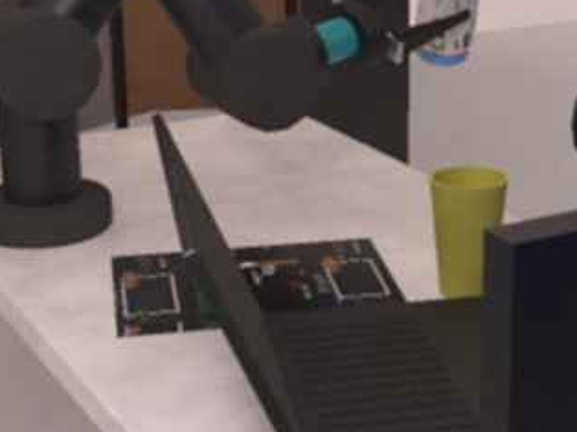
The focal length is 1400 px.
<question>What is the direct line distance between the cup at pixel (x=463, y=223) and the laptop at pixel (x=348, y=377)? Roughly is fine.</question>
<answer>Around 0.2 meters.</answer>
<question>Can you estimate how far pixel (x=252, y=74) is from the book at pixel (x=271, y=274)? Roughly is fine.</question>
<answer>Around 0.2 meters.</answer>
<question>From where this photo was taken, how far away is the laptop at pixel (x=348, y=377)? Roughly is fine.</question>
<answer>Around 1.1 meters.</answer>
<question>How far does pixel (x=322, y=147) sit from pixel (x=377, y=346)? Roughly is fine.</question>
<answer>Around 0.6 meters.</answer>
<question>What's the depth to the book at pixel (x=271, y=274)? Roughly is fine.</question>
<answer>Around 1.3 meters.</answer>
